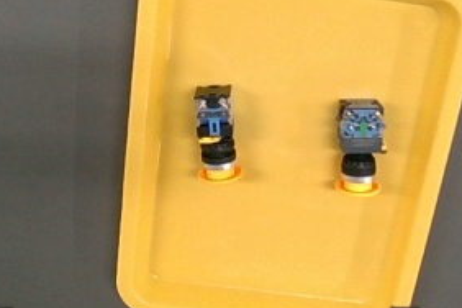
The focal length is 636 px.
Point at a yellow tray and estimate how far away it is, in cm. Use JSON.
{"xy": [294, 25], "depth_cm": 52.0}
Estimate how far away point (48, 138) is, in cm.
55.6
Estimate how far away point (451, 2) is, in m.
0.486
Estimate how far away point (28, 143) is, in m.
0.558
